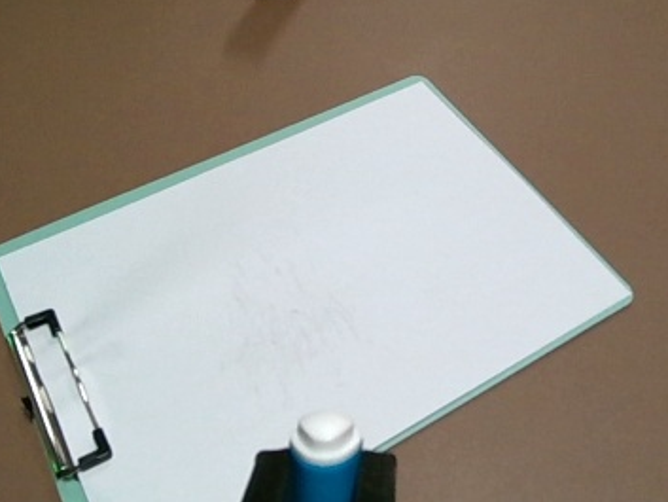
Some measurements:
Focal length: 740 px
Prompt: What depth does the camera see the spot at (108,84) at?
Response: Roughly 524 mm.

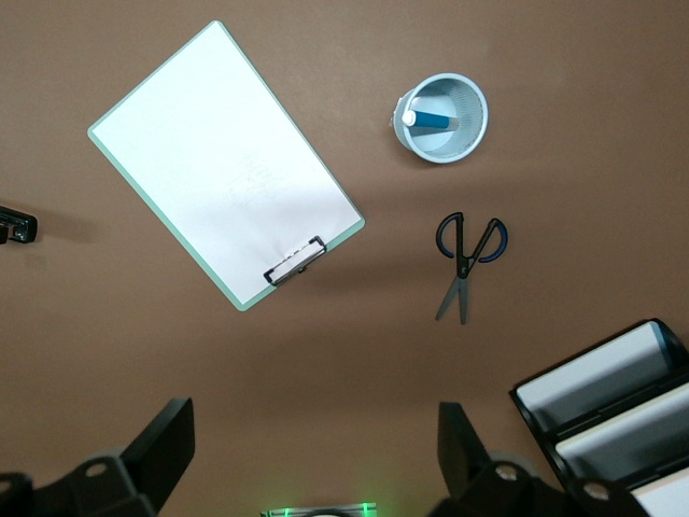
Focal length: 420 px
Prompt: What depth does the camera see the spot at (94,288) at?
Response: Roughly 588 mm.

